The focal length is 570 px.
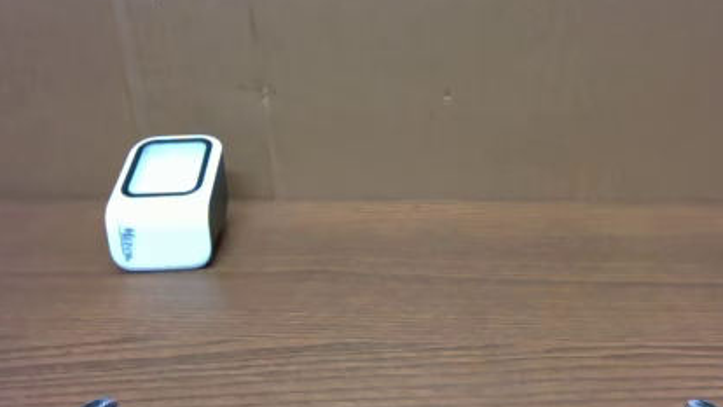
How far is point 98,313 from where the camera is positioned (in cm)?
46.1

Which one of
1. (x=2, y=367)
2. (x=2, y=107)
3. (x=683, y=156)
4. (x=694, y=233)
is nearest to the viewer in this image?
(x=2, y=367)

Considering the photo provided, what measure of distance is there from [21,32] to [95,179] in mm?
170

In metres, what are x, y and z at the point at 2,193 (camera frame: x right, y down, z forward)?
(-0.431, -0.012, 0.708)

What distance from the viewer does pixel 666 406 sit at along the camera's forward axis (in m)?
0.330

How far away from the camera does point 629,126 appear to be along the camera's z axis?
0.581m

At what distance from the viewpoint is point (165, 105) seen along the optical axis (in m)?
0.635

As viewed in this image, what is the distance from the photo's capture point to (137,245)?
50.4 centimetres

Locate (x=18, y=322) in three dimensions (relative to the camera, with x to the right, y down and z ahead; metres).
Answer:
(-0.267, 0.093, 0.454)

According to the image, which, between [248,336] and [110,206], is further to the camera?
[110,206]

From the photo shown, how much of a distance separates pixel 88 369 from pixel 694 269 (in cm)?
48.6

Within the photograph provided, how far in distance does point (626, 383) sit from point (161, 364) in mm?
312

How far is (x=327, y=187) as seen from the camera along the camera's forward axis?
65.1 centimetres

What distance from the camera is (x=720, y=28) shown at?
1.745 ft

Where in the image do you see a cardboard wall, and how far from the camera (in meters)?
(543, 53), 0.563 meters

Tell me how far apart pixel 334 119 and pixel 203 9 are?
170 mm

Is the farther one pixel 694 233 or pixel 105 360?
pixel 694 233

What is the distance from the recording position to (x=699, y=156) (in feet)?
1.916
